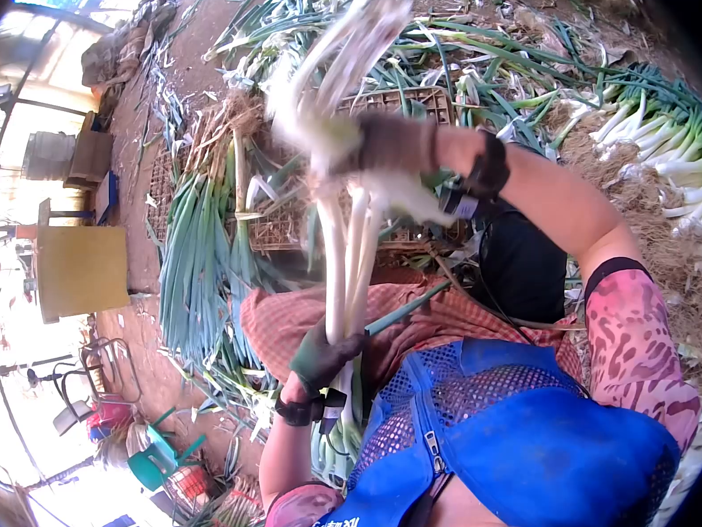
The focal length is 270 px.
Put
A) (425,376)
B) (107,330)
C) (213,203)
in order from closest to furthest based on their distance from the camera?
(425,376), (213,203), (107,330)

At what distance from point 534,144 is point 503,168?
709 mm

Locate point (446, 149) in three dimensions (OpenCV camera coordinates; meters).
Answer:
(0.090, -0.106, 0.229)

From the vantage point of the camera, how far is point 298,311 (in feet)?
1.637

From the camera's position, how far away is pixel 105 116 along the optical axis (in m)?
1.519

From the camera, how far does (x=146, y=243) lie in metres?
1.326

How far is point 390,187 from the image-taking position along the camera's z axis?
0.291 meters

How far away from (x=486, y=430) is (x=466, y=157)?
0.244m

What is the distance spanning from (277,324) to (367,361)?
0.179 m

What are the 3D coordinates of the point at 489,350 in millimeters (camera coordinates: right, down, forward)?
(177, 108, 303)

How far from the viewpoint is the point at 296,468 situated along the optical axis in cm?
30.7

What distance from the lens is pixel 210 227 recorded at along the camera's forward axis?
0.726 m

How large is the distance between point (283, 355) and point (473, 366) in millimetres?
323

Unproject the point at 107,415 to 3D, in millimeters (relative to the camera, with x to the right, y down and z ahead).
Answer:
(-2205, 1389, 1430)

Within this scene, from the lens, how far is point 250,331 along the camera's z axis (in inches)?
18.72

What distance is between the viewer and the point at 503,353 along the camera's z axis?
28.5cm

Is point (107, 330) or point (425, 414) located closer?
point (425, 414)

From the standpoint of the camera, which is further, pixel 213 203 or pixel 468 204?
pixel 213 203

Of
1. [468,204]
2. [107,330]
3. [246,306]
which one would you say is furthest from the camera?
[107,330]

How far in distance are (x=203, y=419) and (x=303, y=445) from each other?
1.338 metres

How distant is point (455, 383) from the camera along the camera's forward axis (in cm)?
26.2

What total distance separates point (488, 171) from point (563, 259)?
0.928 feet

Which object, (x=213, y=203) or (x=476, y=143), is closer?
(x=476, y=143)
